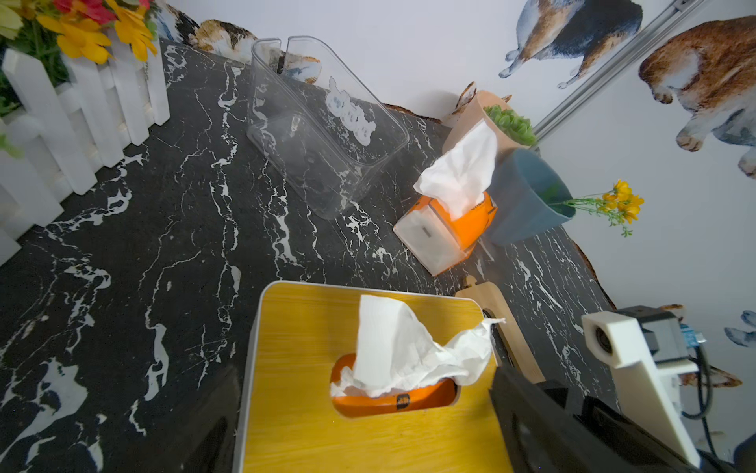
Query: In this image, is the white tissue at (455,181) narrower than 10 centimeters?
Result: Yes
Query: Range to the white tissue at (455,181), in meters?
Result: It's about 0.370 meters away.
